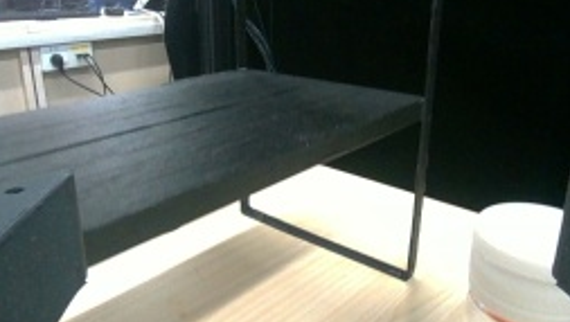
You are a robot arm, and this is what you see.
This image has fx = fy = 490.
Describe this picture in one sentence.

A black shelf with a thin metal frame stands on a light wooden surface, with a white round container to its right.

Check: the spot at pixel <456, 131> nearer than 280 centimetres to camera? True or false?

True.

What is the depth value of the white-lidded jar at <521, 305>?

Approx. 21.2 centimetres.

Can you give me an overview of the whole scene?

A dark shelf held by a thin black metal frame stands on a pale wood-grain tabletop, with a white round container partly visible on the right. Dark gripper parts show at the lower left and right edges. Behind the shelf is a black backdrop, and at the upper left there is a power outlet with a black plug and cables.

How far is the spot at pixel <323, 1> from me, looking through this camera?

Approx. 133.3 centimetres.

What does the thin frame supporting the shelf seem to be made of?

It seems to be made of black metal.

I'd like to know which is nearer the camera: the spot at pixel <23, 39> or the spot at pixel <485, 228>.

The spot at pixel <485, 228>.

